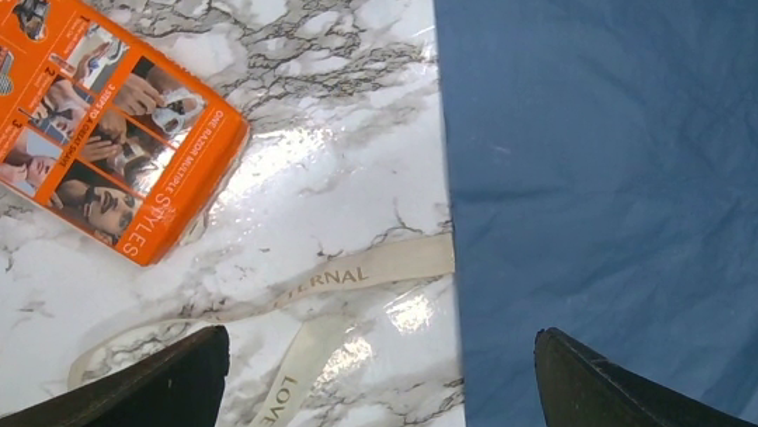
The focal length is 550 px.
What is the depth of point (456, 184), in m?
0.34
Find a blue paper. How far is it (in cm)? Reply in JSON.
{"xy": [646, 208], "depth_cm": 36.0}
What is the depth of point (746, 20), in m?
0.35
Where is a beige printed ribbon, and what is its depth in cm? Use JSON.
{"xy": [424, 257], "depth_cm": 34.4}
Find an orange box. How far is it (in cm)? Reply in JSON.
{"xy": [69, 110], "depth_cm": 28.0}
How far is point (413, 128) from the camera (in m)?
0.33
